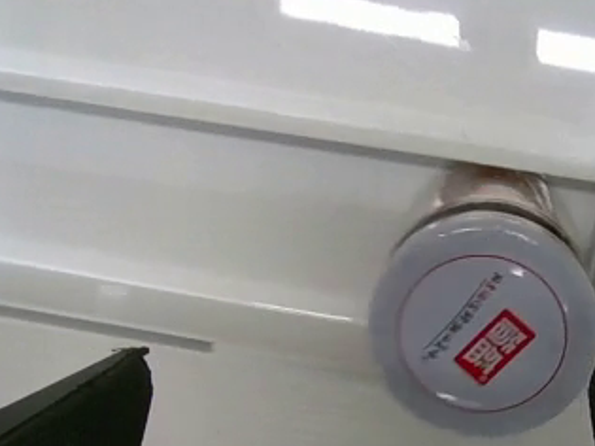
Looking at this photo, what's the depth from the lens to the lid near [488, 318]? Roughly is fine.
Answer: ~0.19 m
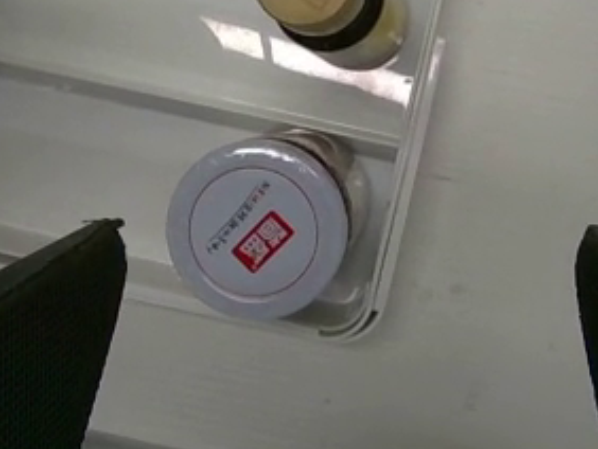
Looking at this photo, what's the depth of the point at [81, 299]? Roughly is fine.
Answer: ~0.14 m
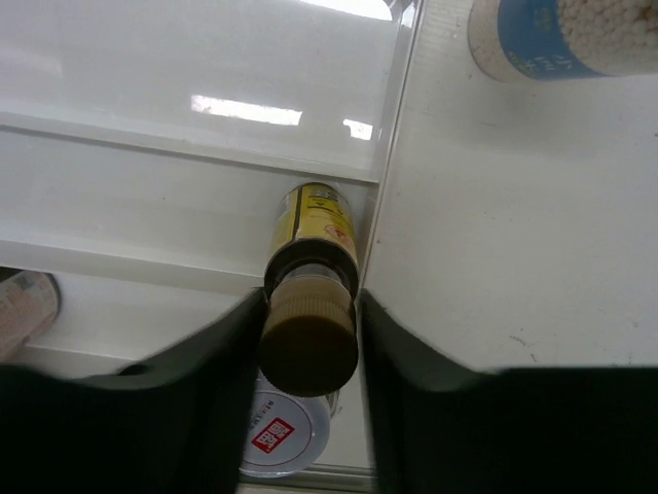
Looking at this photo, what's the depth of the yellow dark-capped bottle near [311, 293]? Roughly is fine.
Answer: ~0.12 m
